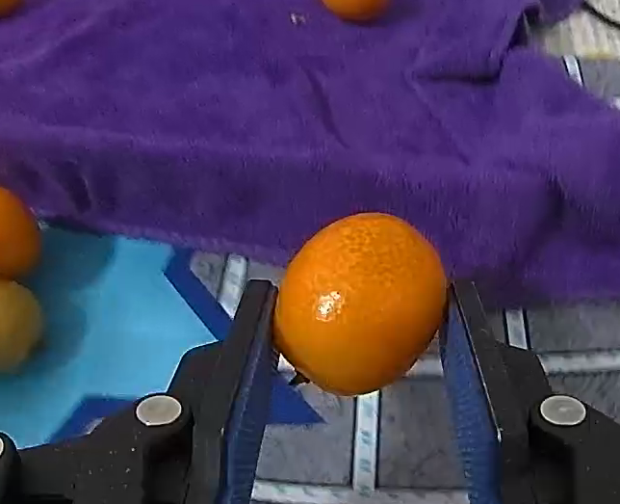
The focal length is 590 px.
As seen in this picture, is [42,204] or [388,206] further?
[42,204]

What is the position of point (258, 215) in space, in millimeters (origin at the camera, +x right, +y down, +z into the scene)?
(-15, -10, 173)

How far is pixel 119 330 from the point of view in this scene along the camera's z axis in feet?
0.571

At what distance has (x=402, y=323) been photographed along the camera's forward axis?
10.4cm

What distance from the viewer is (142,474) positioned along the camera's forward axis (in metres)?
0.070

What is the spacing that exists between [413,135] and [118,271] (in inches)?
4.44

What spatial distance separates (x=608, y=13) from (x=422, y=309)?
246mm

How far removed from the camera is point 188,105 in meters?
0.224

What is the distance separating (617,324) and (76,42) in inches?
9.94

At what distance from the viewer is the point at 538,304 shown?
16.9cm

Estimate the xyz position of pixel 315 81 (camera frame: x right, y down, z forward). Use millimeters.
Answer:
(2, -67, 229)

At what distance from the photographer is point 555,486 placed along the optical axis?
0.230 feet

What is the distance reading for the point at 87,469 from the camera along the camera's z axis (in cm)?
7.0

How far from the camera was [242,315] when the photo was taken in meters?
0.105

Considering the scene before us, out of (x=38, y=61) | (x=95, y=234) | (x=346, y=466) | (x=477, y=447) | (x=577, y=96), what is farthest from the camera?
(x=38, y=61)

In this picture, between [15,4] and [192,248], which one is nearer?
[192,248]

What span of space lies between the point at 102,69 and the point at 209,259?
11.3 centimetres

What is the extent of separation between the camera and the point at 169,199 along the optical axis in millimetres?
175

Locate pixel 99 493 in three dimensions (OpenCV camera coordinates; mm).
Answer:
(-26, 30, 66)

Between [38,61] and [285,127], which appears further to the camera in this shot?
[38,61]

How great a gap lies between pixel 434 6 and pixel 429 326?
7.96 inches

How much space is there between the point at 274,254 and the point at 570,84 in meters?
0.111

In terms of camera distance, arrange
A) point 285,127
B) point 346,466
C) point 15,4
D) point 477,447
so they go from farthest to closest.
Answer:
1. point 15,4
2. point 285,127
3. point 346,466
4. point 477,447
